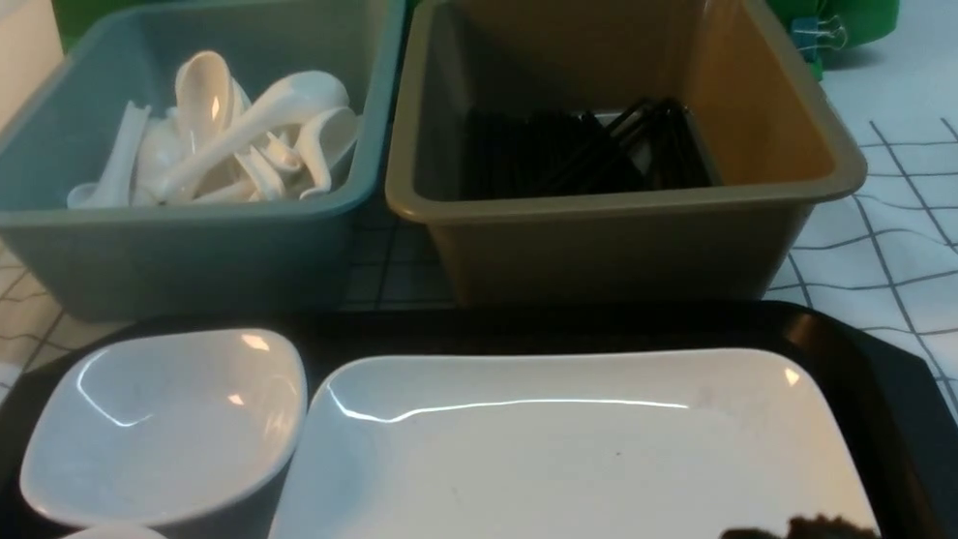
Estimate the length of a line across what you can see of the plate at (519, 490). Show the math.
Physical span ≈ 25.2 cm
Opposite edges: (273, 526), (874, 520)
Span in pixels = √((874 − 273)² + (526 − 520)²) = 601 px
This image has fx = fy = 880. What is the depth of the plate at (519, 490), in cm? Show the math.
Depth = focal length × physical span ÷ span in pixels = 880 × 25.2 ÷ 601 = 36.9 cm
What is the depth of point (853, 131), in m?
0.651
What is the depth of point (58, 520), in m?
0.381
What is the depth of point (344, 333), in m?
0.495
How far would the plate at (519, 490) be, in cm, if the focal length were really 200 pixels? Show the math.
Depth = focal length × physical span ÷ span in pixels = 200 × 25.2 ÷ 601 = 8.4 cm
